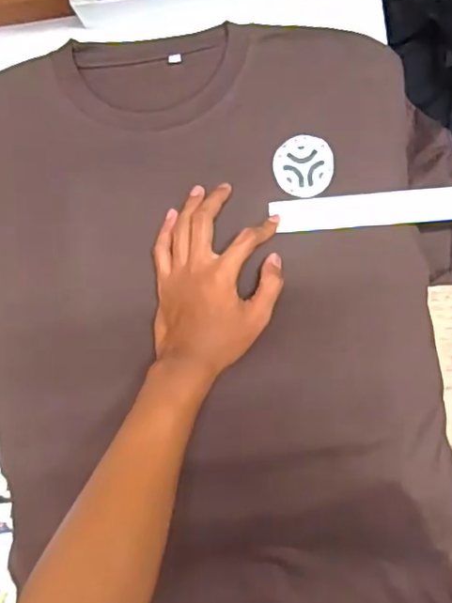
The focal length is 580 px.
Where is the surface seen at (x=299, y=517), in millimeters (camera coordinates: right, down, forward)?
(70, 204, 557)

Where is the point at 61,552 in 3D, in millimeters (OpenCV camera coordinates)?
(-101, 154, 366)

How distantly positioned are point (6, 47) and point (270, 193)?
317mm

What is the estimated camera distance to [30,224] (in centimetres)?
56.7

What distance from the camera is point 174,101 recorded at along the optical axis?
0.55 metres

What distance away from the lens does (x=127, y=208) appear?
22.02 inches

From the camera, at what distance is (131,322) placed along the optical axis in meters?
0.56

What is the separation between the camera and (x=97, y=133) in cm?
56.2

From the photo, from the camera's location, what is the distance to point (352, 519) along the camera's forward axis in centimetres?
56.6

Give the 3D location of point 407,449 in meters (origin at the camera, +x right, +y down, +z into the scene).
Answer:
(0.169, 0.137, 0.538)

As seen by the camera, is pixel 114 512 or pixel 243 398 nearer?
pixel 114 512

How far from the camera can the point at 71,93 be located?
1.838 ft

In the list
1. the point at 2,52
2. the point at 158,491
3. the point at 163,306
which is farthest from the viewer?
the point at 2,52

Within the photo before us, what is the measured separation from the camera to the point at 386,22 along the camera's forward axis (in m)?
0.58

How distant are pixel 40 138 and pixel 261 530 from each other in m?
0.43

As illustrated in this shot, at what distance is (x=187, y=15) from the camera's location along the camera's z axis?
0.57m

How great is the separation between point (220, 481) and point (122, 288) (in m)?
0.20

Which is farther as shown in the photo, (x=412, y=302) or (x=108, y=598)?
(x=412, y=302)

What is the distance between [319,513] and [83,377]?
0.26 m

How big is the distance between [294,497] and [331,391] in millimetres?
106

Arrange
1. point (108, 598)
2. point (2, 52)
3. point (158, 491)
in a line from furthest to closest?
point (2, 52) > point (158, 491) > point (108, 598)

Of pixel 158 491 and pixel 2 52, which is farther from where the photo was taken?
pixel 2 52

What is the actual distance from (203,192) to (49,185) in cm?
15.2
